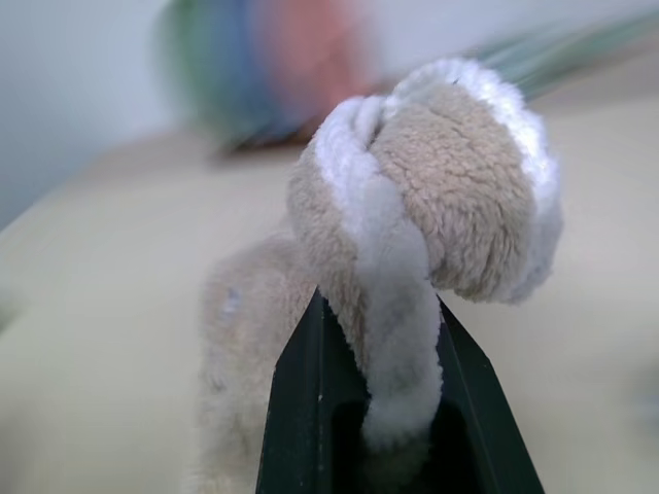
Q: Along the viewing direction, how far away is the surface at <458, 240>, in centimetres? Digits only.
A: 6.8
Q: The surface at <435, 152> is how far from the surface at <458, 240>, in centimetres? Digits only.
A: 1.6
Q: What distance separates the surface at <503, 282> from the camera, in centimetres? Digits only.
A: 7.1
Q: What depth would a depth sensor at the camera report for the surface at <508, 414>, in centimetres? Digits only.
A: 5.8
